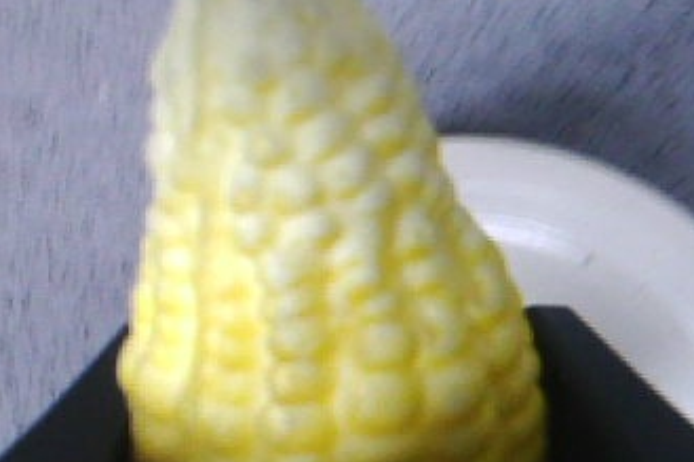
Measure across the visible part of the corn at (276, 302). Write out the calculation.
Physical span ≈ 3.6 cm
Opposite edges: (132, 310), (516, 291)
Span in the image = √((516 - 132)² + (310 - 291)²) = 384 px
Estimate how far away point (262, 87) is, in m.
0.089
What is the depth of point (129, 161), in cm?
36.5
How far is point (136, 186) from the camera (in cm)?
36.1
